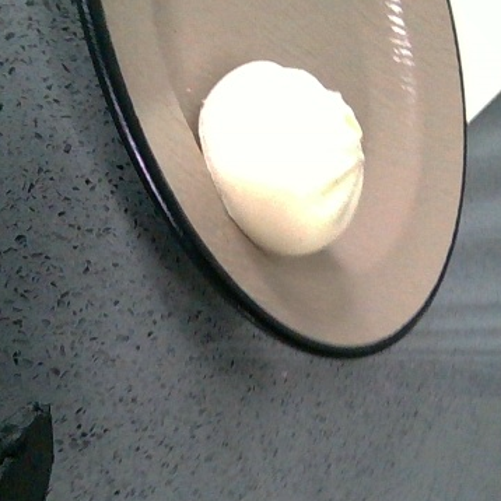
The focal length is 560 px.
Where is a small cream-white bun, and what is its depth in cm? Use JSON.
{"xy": [280, 136], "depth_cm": 14.8}
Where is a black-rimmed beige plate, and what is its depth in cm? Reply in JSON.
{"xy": [171, 20], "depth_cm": 18.0}
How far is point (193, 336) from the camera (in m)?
0.200
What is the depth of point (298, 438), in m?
0.244
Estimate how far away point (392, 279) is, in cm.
22.5
